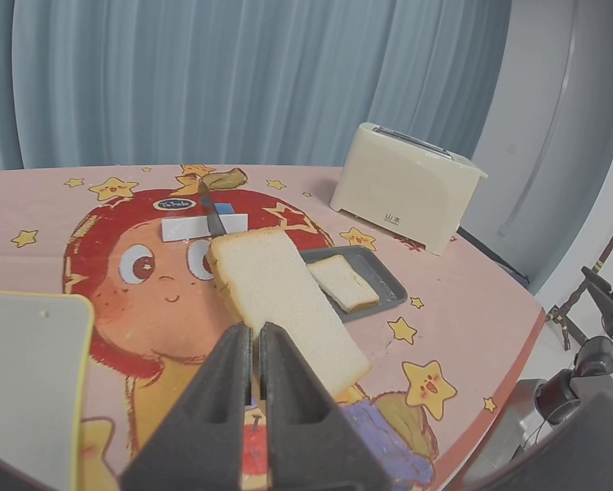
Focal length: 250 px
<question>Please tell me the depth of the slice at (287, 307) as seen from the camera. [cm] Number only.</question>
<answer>9.7</answer>
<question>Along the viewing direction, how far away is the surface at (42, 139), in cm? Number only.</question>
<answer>52.6</answer>
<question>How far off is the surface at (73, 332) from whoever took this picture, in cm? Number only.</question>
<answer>15.4</answer>
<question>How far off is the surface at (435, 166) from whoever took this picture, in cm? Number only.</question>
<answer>37.6</answer>
